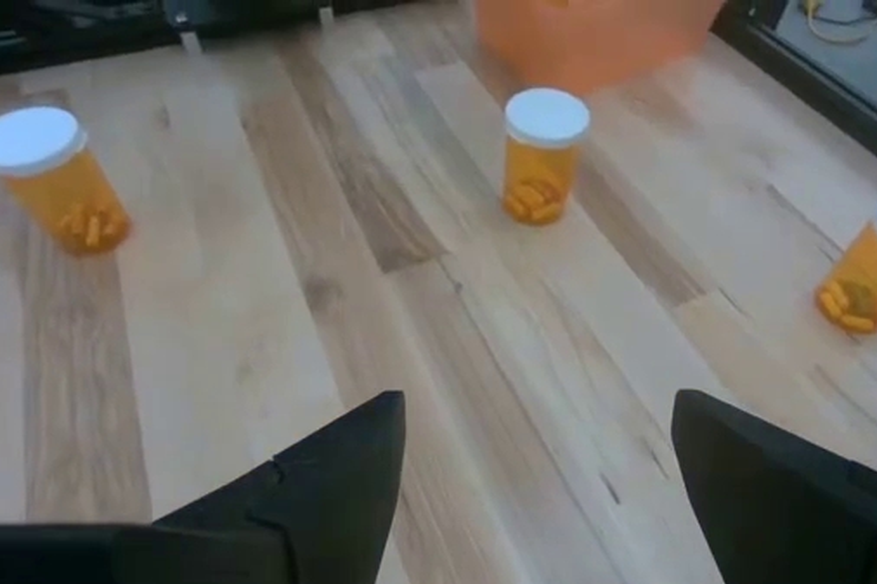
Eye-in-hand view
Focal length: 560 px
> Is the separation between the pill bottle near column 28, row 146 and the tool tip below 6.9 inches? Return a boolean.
false
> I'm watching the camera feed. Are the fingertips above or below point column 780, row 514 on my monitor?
above
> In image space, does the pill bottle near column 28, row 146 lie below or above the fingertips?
above
